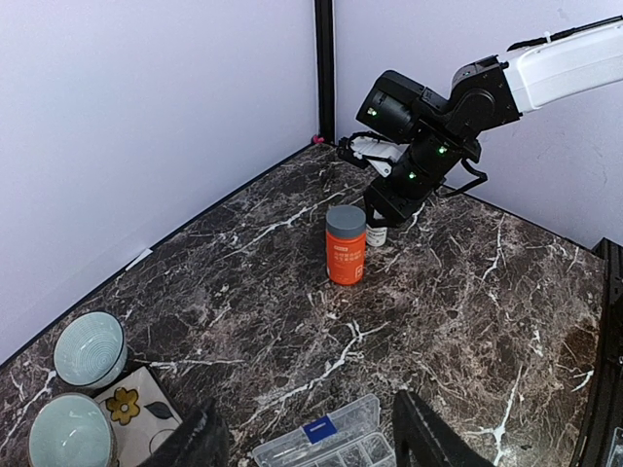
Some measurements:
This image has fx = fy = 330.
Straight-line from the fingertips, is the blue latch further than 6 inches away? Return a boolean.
true

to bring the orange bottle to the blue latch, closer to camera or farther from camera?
closer

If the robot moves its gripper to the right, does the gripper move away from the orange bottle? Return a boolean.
false

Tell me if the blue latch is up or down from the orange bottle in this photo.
down

